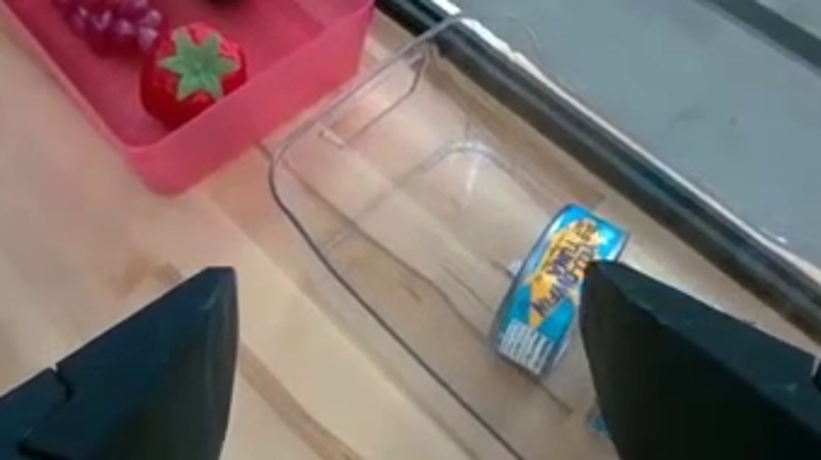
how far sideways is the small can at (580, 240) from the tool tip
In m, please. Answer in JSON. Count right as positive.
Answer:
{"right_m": 0.096}
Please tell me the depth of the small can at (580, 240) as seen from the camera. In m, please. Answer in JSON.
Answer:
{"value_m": 0.371}
